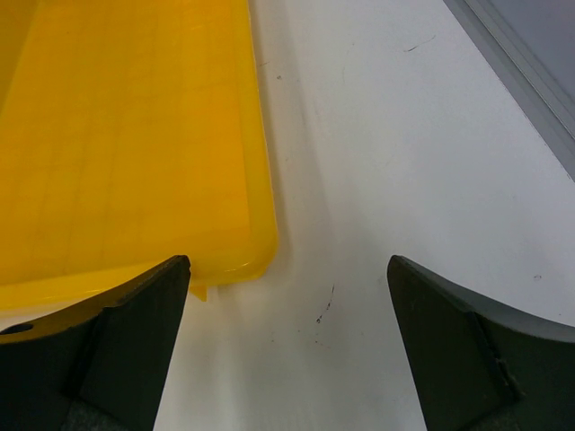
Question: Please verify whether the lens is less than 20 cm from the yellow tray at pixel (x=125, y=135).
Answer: No

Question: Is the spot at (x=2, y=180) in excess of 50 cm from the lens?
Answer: No

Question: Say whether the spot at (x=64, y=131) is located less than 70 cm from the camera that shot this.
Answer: Yes

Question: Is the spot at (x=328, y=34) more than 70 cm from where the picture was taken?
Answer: No

